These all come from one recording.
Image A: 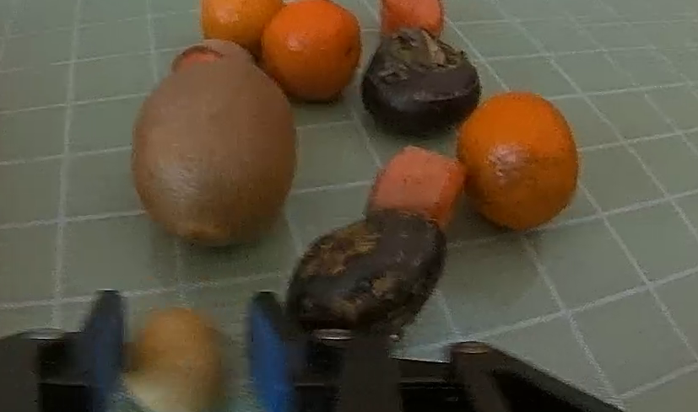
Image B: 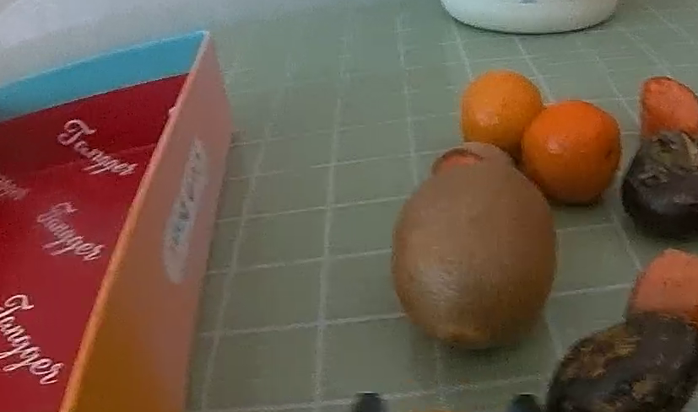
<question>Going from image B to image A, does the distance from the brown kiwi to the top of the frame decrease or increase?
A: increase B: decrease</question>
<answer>B</answer>
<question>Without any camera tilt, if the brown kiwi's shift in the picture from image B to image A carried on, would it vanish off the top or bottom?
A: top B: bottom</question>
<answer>A</answer>
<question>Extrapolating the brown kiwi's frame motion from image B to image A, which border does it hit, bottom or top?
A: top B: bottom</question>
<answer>A</answer>
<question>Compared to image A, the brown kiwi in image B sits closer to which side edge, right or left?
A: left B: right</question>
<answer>B</answer>
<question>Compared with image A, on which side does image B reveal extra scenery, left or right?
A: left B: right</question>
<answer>A</answer>
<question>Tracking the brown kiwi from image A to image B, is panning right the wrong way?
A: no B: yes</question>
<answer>A</answer>
